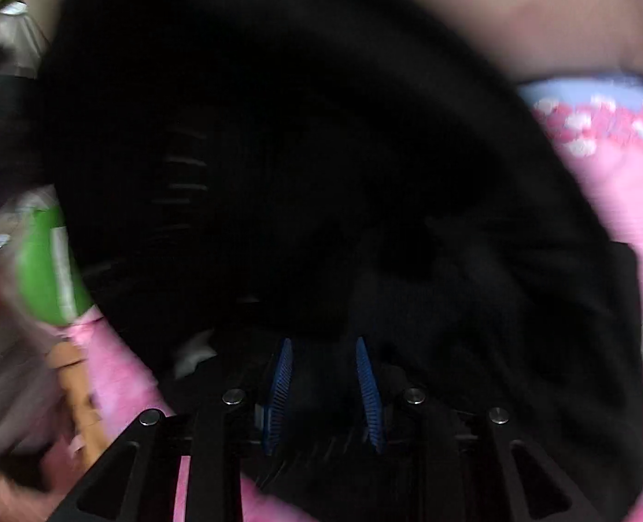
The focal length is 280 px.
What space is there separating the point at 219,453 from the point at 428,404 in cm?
5.8

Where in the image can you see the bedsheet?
(625, 209)

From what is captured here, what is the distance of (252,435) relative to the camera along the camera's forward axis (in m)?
0.067

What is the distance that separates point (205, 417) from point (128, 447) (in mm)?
26

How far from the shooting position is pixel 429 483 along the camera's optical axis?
0.144 feet

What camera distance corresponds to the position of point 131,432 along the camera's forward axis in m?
0.055

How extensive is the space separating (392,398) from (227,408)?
1.93 inches

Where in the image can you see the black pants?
(302, 154)

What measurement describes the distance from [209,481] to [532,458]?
0.080m

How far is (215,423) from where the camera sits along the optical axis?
0.208 feet

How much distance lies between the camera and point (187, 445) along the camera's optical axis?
5.9 cm

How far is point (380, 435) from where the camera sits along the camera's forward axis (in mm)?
67

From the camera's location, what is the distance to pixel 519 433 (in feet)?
0.174

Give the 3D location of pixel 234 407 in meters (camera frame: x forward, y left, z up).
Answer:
(0.071, 0.025, -0.042)

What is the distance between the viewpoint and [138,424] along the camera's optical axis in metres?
0.059

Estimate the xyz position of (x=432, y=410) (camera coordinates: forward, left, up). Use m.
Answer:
(0.068, -0.031, -0.042)
